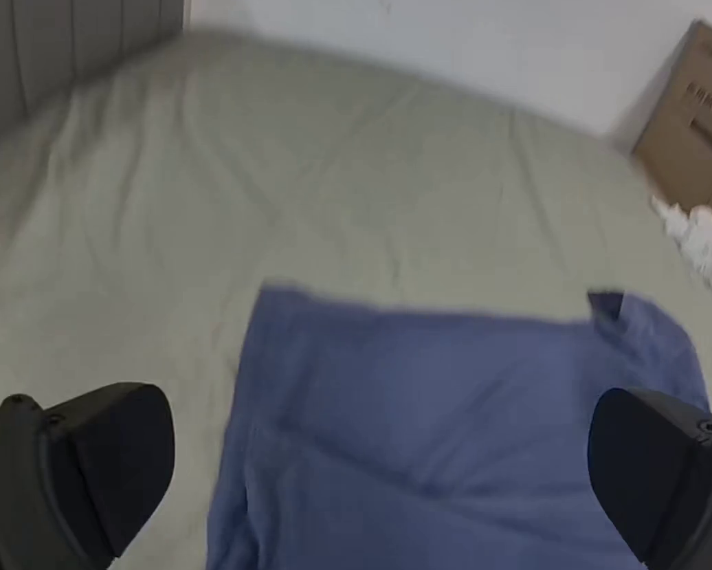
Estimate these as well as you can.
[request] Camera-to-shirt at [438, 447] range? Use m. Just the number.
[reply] 0.338
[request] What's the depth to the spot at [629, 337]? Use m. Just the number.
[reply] 0.448
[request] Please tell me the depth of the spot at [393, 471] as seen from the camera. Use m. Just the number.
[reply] 0.317
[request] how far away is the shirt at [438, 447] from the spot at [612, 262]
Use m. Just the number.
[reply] 0.459
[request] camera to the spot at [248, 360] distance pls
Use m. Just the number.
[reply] 0.357
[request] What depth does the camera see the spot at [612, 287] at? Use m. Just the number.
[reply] 0.530
